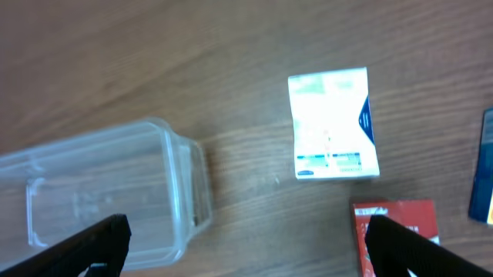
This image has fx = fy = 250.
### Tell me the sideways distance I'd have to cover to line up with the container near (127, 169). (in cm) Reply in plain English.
Lining my fingers up with the container near (127, 169) takes a sideways move of 16.6 cm left.

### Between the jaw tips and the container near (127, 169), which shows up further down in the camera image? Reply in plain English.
In the camera image, the jaw tips appear further down.

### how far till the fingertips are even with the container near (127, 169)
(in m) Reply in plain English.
Only counting the approach direction, the container near (127, 169) is forward of the fingertip plane by 0.228 m.

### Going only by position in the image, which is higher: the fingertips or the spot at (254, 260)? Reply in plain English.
In the image, the fingertips appear higher than the spot at (254, 260).

